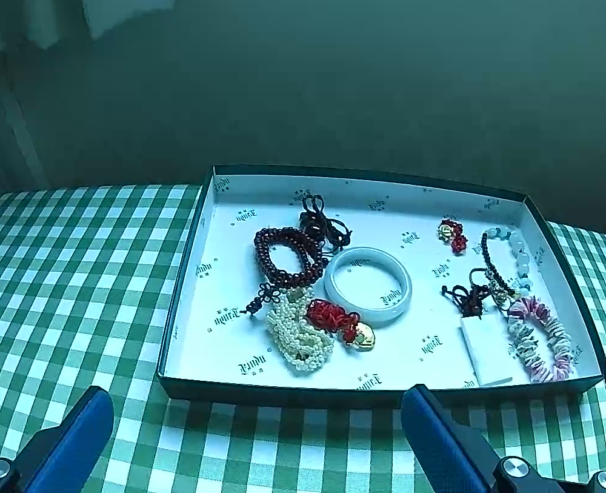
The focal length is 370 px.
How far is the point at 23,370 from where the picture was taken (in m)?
0.22

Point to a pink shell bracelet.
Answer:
(540, 340)

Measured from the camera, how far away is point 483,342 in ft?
0.90

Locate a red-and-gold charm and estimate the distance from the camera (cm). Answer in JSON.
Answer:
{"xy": [340, 322], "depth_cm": 27.5}

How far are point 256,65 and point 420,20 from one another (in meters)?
0.26

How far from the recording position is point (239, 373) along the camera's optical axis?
0.25 meters

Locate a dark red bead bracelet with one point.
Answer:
(286, 258)

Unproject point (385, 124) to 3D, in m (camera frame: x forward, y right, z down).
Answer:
(0.585, 0.139, -0.203)

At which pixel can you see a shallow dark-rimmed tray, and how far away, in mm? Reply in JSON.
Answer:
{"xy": [192, 255], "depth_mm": 285}

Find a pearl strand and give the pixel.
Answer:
(299, 343)

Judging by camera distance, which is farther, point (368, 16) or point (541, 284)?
point (368, 16)

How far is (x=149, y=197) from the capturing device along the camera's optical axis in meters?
0.38

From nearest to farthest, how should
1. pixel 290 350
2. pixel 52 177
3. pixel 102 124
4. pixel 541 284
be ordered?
pixel 290 350, pixel 541 284, pixel 102 124, pixel 52 177

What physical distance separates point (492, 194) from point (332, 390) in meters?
0.29

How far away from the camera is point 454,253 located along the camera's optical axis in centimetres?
34.9

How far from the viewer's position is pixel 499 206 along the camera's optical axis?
1.247ft

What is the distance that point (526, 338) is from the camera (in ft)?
0.89

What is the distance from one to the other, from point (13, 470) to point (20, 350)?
0.840 ft

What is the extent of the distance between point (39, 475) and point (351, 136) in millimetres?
616

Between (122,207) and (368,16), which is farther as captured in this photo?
(368,16)

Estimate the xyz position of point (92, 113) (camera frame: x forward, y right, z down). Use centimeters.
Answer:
(57.1, -37.2, -25.5)

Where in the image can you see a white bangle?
(369, 285)

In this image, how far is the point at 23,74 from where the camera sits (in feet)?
1.60
